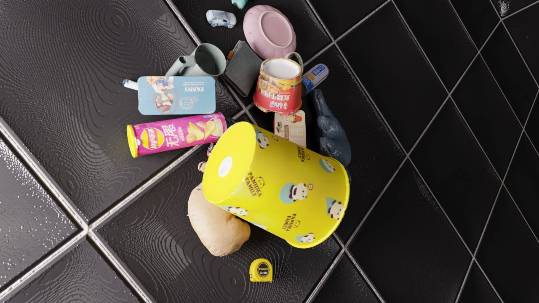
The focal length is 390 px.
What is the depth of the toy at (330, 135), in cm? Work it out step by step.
Edge pixels: (315, 88), (350, 181)
Actual size parallel to the image plane ~ 28.9 cm
Size in the image = sqrt((350 - 315)**2 + (181 - 88)**2) = 99 px
Depth = focal length * actual size / size in the image = 390 * 28.9 / 99 = 113.8 cm
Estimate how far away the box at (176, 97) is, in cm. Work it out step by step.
Edge pixels: (138, 95), (215, 95)
Actual size parallel to the image plane ~ 17.6 cm
Size in the image = 215 - 138 = 77 px
Depth = focal length * actual size / size in the image = 390 * 17.6 / 77 = 89.1 cm
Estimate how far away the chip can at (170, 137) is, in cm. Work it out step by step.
Edge pixels: (127, 142), (226, 127)
Actual size parallel to the image plane ~ 22.5 cm
Size in the image = sqrt((226 - 127)**2 + (142 - 127)**2) = 100 px
Depth = focal length * actual size / size in the image = 390 * 22.5 / 100 = 87.8 cm
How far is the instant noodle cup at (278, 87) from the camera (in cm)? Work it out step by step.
Edge pixels: (287, 53), (287, 115)
Actual size parallel to the image plane ~ 16.7 cm
Size in the image = 115 - 53 = 62 px
Depth = focal length * actual size / size in the image = 390 * 16.7 / 62 = 105.0 cm
